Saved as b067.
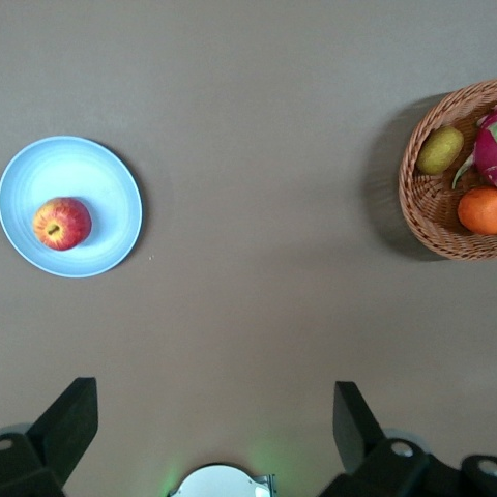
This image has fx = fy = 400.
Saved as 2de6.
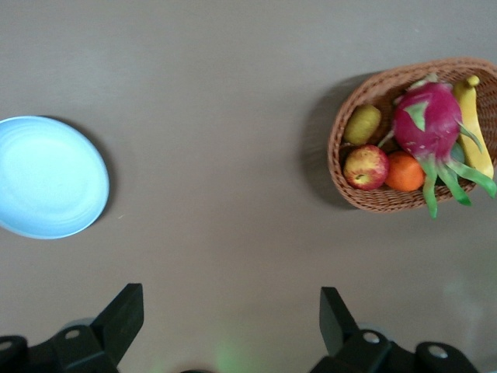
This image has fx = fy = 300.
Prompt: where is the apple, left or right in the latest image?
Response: Right.

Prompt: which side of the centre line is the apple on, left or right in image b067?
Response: Left.

